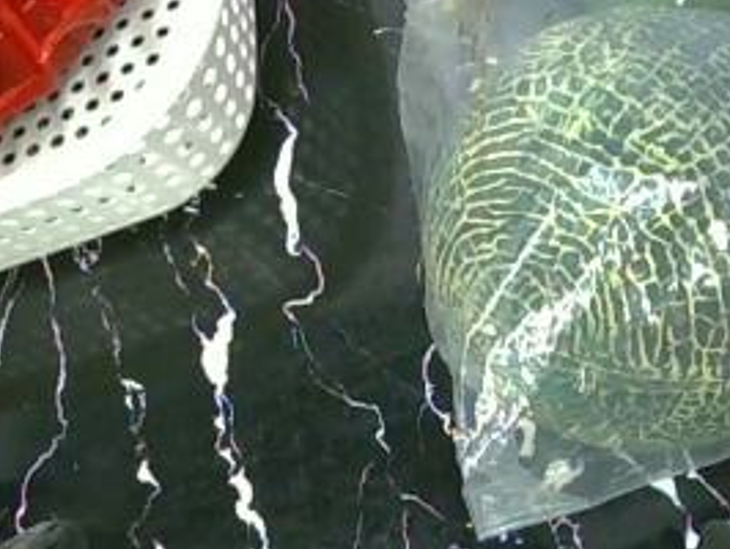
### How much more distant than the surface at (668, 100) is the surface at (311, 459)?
0.131 m

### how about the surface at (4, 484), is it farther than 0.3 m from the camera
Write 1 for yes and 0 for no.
1

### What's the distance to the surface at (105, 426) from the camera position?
0.412 m

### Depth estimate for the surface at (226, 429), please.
0.395 m

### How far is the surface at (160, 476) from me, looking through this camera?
0.397 m

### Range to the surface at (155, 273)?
0.426 m

